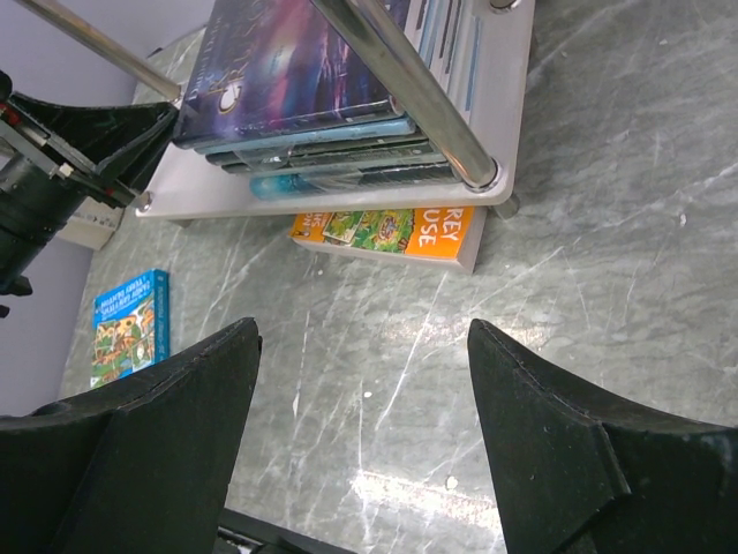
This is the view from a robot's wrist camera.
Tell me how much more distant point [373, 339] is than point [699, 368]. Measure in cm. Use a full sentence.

The offset in depth of point [373, 339] relative to point [699, 368] is 13.9 cm.

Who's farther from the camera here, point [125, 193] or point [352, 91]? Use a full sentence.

As for point [125, 193] and point [352, 91], the farther away is point [125, 193].

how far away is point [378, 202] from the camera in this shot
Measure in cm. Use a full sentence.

From the look of it, point [378, 202] is 39.2 cm from the camera.

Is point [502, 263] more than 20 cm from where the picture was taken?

yes

